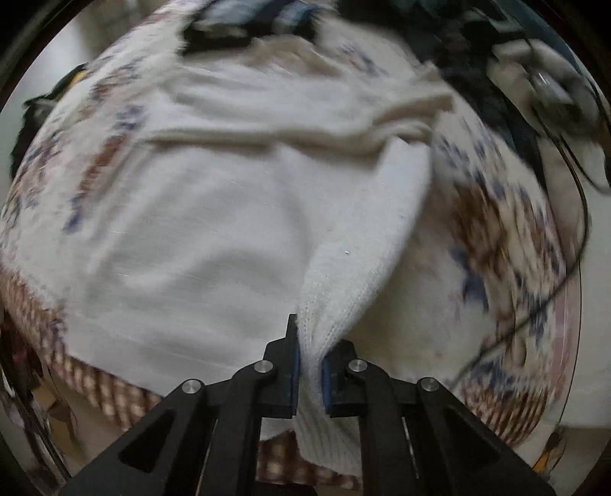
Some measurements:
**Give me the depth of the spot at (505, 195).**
Around 20.0 centimeters.

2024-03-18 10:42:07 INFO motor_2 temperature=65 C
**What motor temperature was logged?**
65 C

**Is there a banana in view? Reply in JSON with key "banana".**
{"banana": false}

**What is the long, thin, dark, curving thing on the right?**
It looks like a cable.

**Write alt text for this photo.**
A black two-fingered gripper pinches part of a pale garment lying on a patterned surface.

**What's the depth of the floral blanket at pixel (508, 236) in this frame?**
Around 18.4 centimeters.

